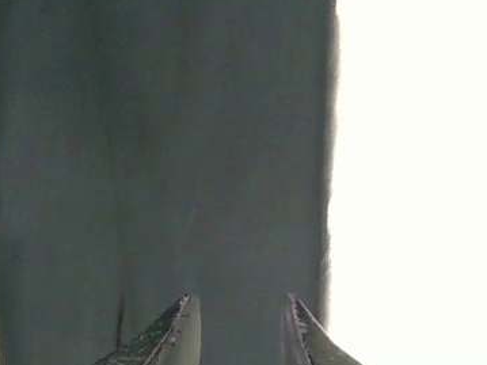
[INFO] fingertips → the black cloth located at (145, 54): 17.3 cm
